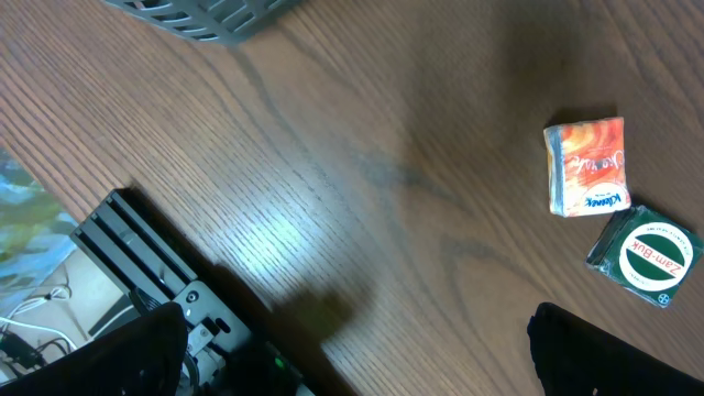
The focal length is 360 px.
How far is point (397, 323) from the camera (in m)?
0.32
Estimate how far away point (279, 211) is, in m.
0.32
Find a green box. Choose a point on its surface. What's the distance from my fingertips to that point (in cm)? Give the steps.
Where the fingertips would meet: pixel (350, 325), depth ≈ 9.5 cm
Green box: pixel (646, 252), depth ≈ 28.2 cm
Ahead = object depth − fingertip depth = 28.2 − 9.5 = 18.7 cm
Right of the fingertips ≈ 23.4 cm
Down from the fingertips ≈ 0.9 cm
Distance = √(ahead² + right² + down²) = √(18.7² + 23.4² + 0.9²) = 30.0 cm
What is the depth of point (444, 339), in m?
0.32
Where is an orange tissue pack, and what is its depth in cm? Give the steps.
Position in the image: (585, 143)
Edges: (583, 122), (591, 213)
Apparent size = √((591 − 583)² + (213 − 122)²) = 91 px
True size ≈ 7.1 cm
Distance from the camera = focal length × true size ÷ apparent size = 360 × 7.1 ÷ 91 = 28.1 cm
